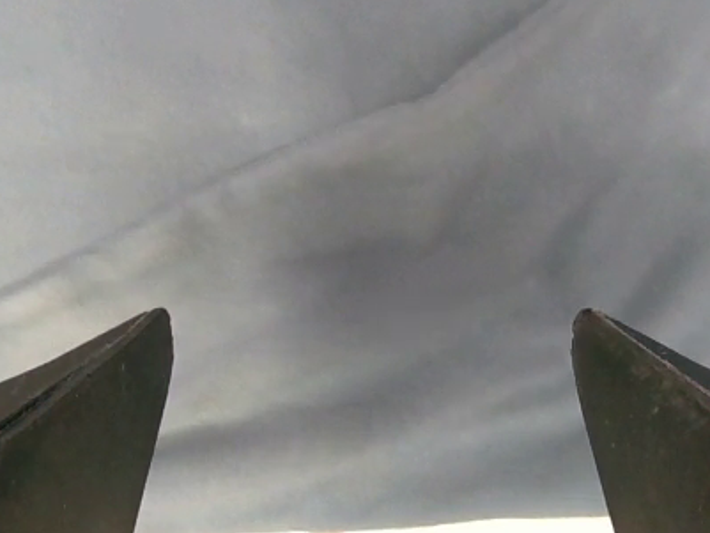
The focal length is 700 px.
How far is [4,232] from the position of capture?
196 mm

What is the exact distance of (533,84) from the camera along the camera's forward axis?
15.2 centimetres

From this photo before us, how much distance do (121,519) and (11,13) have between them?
0.396 ft

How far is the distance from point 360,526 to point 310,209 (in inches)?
4.33

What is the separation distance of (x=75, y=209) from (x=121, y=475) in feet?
0.298

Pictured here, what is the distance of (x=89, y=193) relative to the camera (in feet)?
0.609

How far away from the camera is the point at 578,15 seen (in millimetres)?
144

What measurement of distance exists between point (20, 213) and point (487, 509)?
16.0cm

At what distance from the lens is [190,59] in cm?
16.4

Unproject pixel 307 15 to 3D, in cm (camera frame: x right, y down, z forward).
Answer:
(-1.1, -5.6, 15.4)

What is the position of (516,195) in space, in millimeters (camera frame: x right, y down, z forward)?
(38, -17, 165)

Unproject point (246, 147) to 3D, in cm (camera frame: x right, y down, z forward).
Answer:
(-2.7, -2.9, 17.2)

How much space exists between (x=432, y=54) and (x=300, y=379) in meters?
0.099

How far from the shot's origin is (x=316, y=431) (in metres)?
0.210

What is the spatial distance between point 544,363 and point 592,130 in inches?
2.54

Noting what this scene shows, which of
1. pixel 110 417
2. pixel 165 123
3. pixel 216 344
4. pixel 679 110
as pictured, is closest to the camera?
pixel 110 417

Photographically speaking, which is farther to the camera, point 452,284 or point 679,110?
point 452,284

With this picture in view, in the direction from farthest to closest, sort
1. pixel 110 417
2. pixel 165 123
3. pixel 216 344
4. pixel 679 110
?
pixel 216 344
pixel 165 123
pixel 679 110
pixel 110 417

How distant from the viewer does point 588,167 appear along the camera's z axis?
0.159 m

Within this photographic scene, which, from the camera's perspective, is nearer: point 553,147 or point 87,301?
point 553,147

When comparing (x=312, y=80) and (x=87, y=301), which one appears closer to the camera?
(x=312, y=80)

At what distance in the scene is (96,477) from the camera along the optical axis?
11.2cm

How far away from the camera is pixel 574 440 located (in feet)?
0.640
